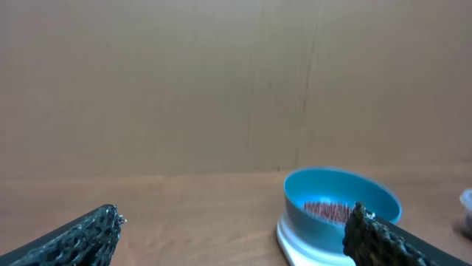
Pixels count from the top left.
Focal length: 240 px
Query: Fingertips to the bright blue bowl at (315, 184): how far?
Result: 394 mm
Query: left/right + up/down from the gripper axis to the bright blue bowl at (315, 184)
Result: 148 mm right and 214 mm down
